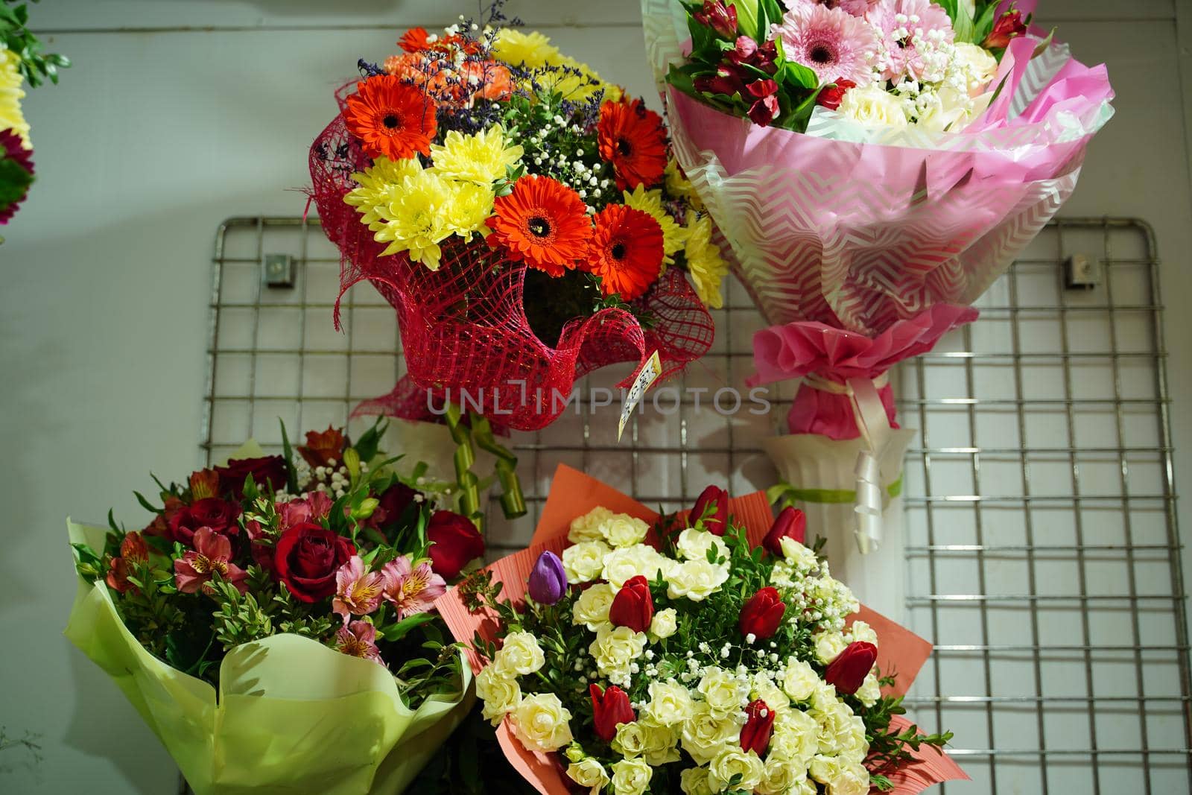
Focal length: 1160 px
**the ribbon tie on bouquet vs the red rose located at (310,560), which is further away**
ribbon tie on bouquet

**whats closer to the camera pixel (1143,418) or the yellow chrysanthemum located at (705,260)**
yellow chrysanthemum located at (705,260)

**How far off is the red mesh wrapping from whoever took this picture? Give it in cm.**
96.8

**how far away is the price tag located at (639,390) from the yellow chrysanthemum located at (705,260)
Give it in cm.**
15.6

